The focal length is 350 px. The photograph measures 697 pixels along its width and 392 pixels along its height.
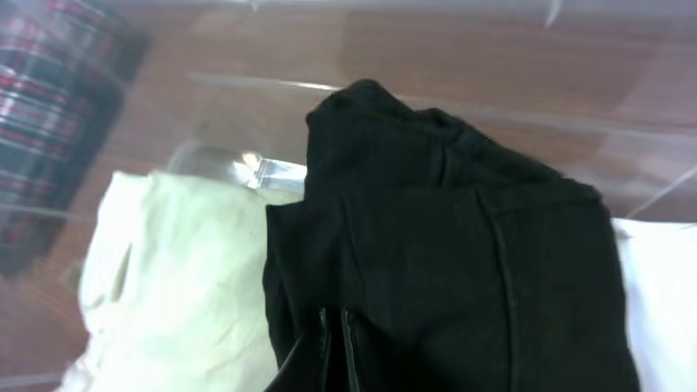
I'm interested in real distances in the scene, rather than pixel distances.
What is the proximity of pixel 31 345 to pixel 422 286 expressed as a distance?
30.7 cm

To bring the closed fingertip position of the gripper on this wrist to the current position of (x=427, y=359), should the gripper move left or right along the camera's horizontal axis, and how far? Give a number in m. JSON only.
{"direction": "right", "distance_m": 0.025}

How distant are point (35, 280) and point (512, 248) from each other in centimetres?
34.3

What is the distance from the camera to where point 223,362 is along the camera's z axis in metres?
0.139

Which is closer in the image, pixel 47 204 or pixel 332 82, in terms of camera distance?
pixel 332 82

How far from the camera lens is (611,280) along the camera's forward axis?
12.3 cm

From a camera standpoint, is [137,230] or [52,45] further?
[52,45]

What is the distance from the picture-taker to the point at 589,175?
192 mm

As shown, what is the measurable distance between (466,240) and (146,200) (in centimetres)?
14.5

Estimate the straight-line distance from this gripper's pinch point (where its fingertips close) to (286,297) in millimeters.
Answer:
22

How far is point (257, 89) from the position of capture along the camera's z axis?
26.6 cm

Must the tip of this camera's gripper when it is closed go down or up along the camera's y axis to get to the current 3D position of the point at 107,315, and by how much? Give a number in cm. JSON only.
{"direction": "down", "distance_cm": 2.4}

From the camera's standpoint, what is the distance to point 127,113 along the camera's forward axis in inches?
11.79

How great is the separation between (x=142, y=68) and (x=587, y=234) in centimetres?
34.7

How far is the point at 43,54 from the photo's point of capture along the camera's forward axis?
271mm

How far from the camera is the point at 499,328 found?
0.364 ft

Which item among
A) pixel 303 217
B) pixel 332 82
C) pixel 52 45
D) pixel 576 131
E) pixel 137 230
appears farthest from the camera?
pixel 52 45

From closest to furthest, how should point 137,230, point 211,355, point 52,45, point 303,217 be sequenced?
point 303,217 < point 211,355 < point 137,230 < point 52,45

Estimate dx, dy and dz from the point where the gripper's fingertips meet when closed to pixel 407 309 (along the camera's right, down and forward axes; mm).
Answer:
(19, 1, 14)

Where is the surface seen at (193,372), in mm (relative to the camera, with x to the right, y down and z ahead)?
(-61, 72, 141)

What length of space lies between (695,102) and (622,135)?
3.9 centimetres

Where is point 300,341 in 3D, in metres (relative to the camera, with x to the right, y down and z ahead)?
(-0.009, 0.030, 0.072)

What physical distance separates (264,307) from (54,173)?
0.832 feet

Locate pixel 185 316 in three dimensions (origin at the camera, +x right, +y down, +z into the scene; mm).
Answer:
(-68, 52, 150)

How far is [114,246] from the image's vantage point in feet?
0.566

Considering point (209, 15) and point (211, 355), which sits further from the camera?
point (209, 15)

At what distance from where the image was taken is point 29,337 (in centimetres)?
26.2
